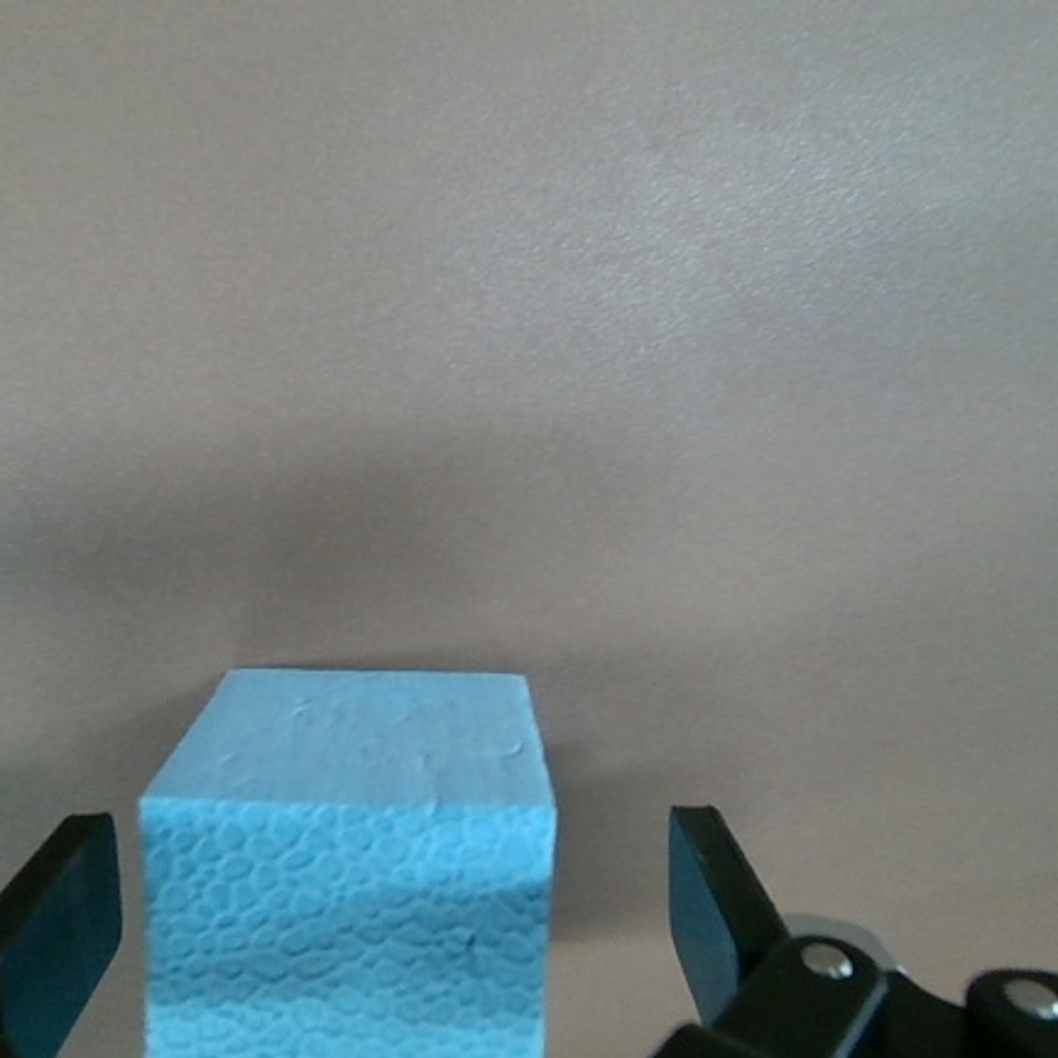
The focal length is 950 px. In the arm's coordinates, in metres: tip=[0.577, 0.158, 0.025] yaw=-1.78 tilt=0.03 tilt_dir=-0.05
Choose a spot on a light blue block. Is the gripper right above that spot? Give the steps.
Light blue block: at (348, 824)
Going straight down, the gripper lands at: (393, 828)
Offset right in the picture ~ -0.004 m
Offset up in the picture ~ 0.015 m
Picture right, in the arm's axes = (cos(yaw), sin(yaw)) = (cos(-1.78), sin(-1.78)) = (-0.208, -0.978)
Picture up, in the arm's axes = (-sin(yaw), cos(yaw)) = (0.978, -0.208)
Move = offset right * picture right + offset up * picture up = -0.004 * (-0.208, -0.978) + 0.015 * (0.978, -0.208) = (0.016, 0.001) m
Target = tip + move = (0.577, 0.158) + (0.016, 0.001) = (0.593, 0.159) m
Length of the move = sqrt(0.016**2 + 0.001**2) = 0.016 m
Lined up (within 0.02 m)? 0.016 < 0.02, so yes
